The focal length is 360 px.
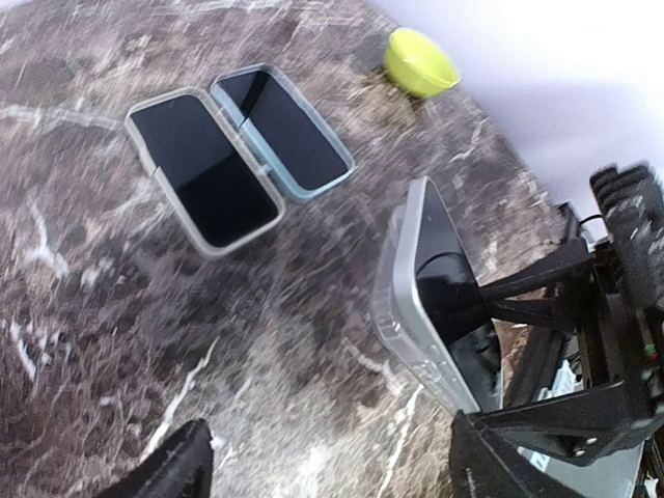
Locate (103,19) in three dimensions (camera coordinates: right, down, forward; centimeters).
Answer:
(-24.5, -25.7, 28.4)

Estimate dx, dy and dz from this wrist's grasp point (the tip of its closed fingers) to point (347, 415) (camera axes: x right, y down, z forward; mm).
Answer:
(15, 70, 156)

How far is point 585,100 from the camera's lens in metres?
0.47

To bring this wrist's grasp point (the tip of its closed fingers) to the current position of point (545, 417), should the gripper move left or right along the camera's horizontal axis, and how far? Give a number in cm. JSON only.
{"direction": "right", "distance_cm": 9.4}

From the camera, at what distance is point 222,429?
20.8 cm

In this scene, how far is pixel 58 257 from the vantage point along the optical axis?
0.651ft

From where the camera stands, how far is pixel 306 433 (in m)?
0.23

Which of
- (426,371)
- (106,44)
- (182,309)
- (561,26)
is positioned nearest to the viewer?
(426,371)

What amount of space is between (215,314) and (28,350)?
135mm

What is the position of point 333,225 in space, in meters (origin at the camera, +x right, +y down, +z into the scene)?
(0.009, -0.021, 0.310)

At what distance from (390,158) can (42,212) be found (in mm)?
338

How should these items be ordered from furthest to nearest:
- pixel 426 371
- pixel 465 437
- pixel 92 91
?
1. pixel 92 91
2. pixel 426 371
3. pixel 465 437

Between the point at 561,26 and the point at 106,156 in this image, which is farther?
the point at 561,26

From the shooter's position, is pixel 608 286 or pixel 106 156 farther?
pixel 106 156

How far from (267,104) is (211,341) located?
0.720ft

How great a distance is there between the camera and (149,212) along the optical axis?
0.793 ft

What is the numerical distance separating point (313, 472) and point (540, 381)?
11.91 inches

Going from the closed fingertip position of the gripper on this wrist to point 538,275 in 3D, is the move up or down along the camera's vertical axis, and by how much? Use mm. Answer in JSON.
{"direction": "up", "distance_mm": 40}

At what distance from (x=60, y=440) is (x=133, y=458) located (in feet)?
0.16

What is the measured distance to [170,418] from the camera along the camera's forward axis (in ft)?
0.64

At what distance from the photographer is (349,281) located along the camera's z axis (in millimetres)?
294

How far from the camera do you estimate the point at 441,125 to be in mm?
460

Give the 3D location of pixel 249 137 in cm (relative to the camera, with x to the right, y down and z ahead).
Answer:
(-6.5, -9.9, 29.7)

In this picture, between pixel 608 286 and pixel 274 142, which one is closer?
pixel 608 286

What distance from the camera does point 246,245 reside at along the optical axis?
26.7 centimetres

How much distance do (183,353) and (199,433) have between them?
0.14 m

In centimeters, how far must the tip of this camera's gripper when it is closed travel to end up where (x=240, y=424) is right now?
14.8
